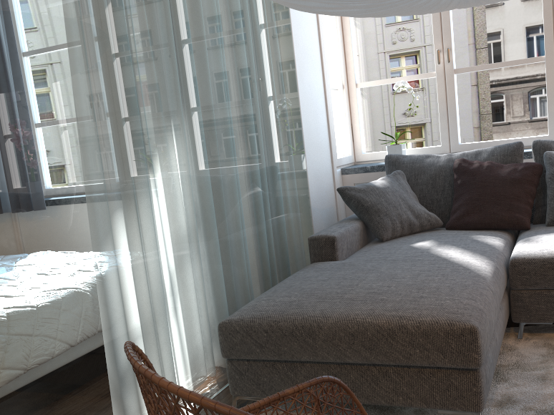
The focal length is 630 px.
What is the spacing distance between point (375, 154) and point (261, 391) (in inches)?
103

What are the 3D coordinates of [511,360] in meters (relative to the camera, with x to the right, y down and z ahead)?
(1.00, 0.66, 2.66)

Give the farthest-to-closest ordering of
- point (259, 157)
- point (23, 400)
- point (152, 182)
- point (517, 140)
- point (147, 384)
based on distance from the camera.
point (517, 140) → point (259, 157) → point (152, 182) → point (23, 400) → point (147, 384)

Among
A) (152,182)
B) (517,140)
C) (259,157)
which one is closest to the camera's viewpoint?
(152,182)

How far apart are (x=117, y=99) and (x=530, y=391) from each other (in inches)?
73.2

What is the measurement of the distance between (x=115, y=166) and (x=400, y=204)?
1866mm

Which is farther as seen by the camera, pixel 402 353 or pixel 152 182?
pixel 152 182

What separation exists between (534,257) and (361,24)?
62.5 m

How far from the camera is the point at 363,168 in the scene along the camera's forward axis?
4.32 metres

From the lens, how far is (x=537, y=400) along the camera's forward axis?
7.42 ft

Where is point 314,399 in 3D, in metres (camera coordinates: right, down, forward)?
(0.10, 0.49, 1.58)

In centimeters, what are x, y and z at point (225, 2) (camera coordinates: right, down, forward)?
(-24, -95, 302)

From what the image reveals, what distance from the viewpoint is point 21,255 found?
181cm

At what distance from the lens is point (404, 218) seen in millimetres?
3532

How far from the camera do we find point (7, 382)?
5.66 ft

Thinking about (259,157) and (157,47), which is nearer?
(157,47)

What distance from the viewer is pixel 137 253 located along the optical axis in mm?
2286

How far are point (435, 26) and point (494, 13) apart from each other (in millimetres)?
57669

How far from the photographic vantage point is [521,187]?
346 centimetres

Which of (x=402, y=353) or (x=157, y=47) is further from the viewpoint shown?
(x=157, y=47)

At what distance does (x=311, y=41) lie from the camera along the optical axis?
4015 millimetres

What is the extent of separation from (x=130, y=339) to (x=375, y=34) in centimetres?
6278

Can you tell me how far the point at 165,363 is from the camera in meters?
2.39
